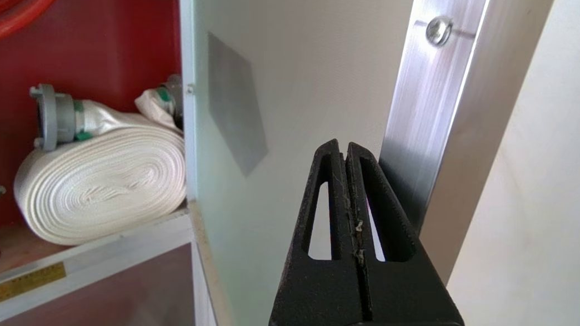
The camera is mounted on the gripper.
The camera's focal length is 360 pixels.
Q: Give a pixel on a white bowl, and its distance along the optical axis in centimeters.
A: White bowl not visible.
Q: Locate the swung-open door with one point.
A: x=289, y=101
Q: Measure the straight-line distance from the spot at pixel x=308, y=42 to the spot at pixel x=299, y=29. Report lengths in centimeters. Digits only.
A: 1.9
Q: Estimate the extra distance from the camera to the spot at pixel x=58, y=275 compared with the spot at pixel x=568, y=220. Report lengths in centimeters. Digits only.
A: 32.9
